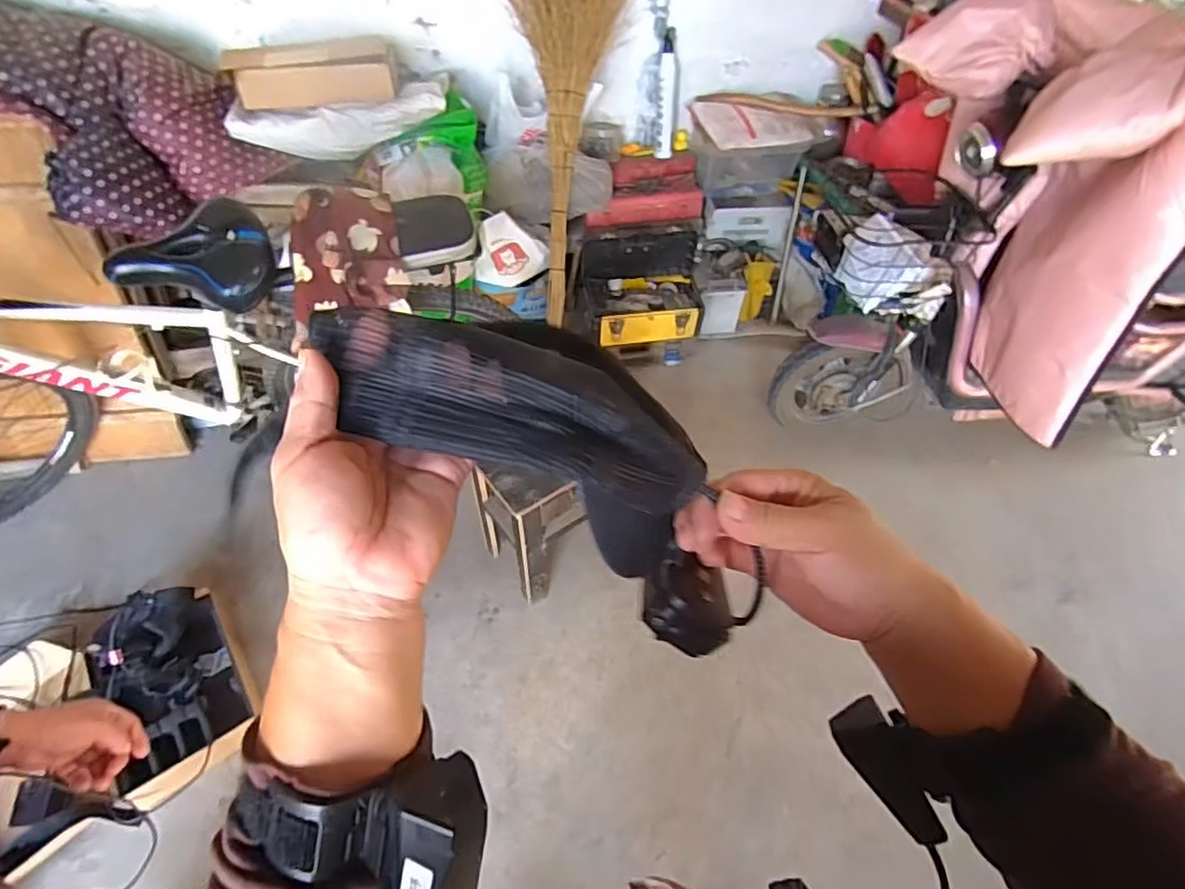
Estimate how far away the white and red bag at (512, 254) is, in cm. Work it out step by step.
Opposite edges: (506, 212), (506, 289)
Real size ≈ 22.1 cm
Apparent size = 289 - 212 = 77 px
Focal length ≈ 610 px
Depth = focal length * real size / apparent size = 610 * 22.1 / 77 = 175.1 cm
